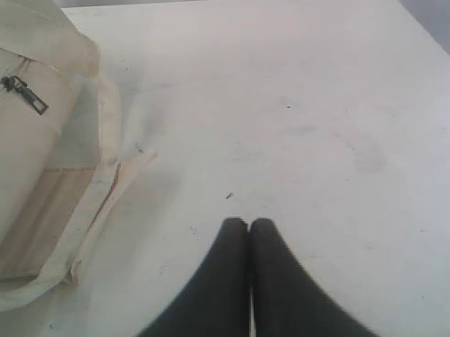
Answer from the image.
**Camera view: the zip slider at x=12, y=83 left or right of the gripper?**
left

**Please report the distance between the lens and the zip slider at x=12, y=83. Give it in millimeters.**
292 mm

